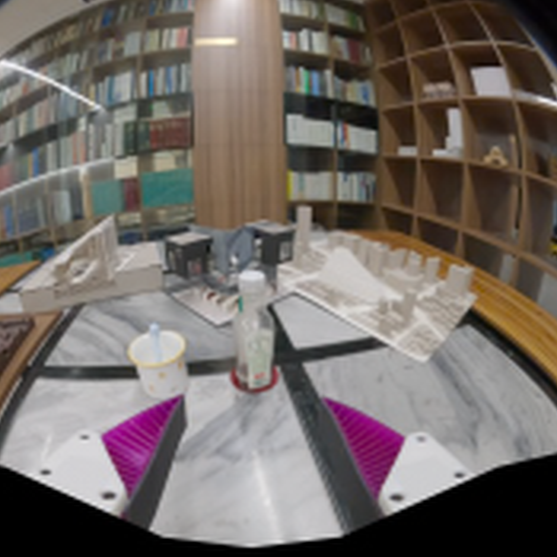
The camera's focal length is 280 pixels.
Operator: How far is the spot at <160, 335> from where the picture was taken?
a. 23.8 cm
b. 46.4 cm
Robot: b
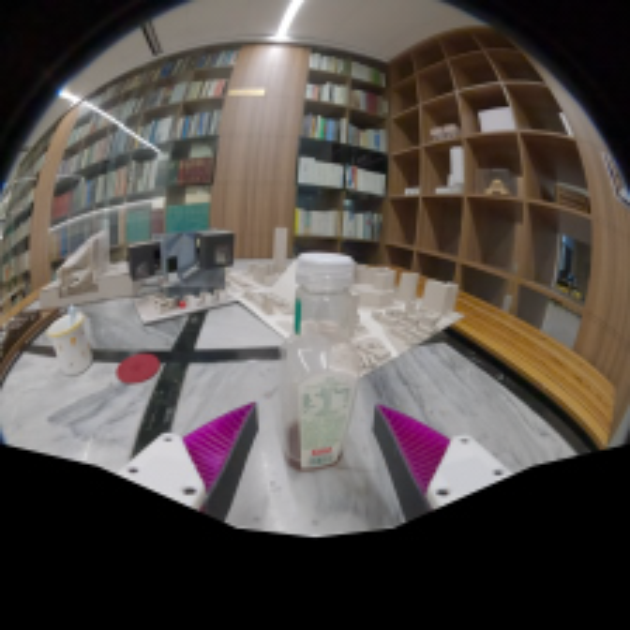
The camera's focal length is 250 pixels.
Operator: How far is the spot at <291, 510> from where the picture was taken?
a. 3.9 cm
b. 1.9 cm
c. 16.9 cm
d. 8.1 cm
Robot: c
